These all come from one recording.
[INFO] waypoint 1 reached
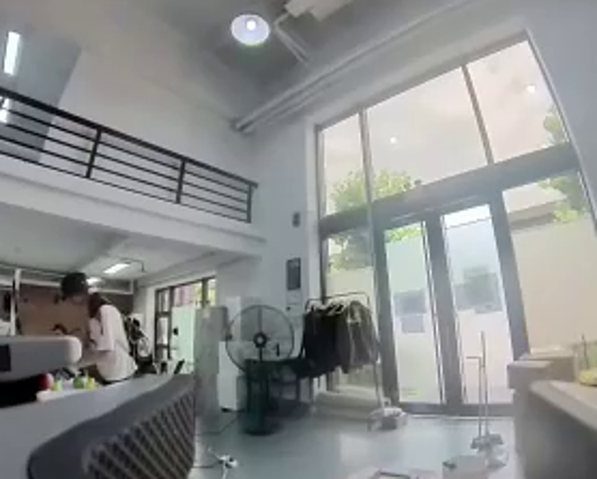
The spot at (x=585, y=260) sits 7.8 feet from the camera.
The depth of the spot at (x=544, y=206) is 9.0 feet.
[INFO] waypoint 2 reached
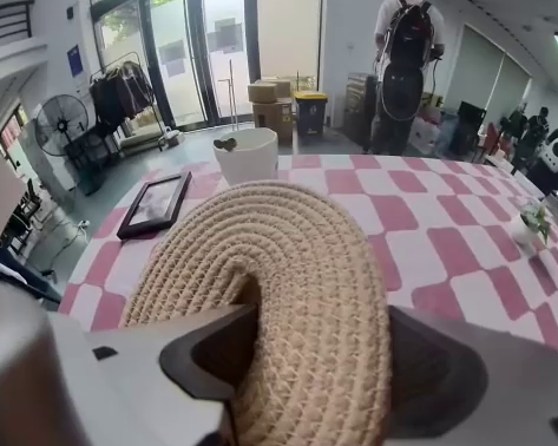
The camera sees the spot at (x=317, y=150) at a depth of 6.5 feet.
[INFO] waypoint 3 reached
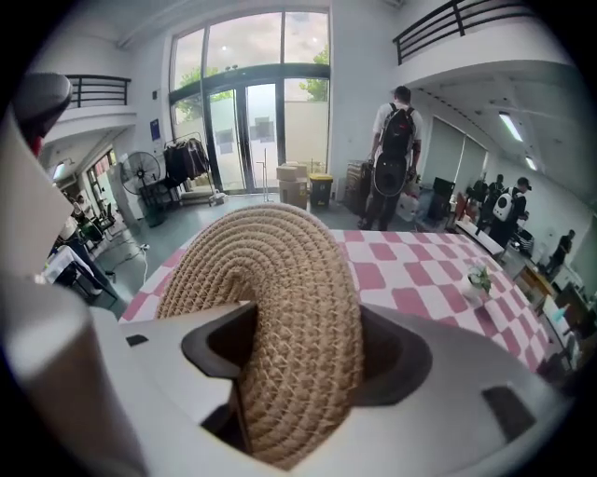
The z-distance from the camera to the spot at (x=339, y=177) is 8.7 feet.
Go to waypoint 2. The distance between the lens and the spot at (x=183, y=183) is 1.1 feet.
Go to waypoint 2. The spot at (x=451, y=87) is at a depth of 5.9 feet.
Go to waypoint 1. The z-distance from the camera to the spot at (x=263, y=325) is 13.7 feet.
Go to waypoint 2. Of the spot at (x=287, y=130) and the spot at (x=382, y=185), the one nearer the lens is the spot at (x=382, y=185).
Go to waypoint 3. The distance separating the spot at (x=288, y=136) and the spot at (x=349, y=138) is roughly 4.0 feet.
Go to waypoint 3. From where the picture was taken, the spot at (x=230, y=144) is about 8.2 feet away.
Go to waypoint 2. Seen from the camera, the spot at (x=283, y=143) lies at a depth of 7.1 feet.
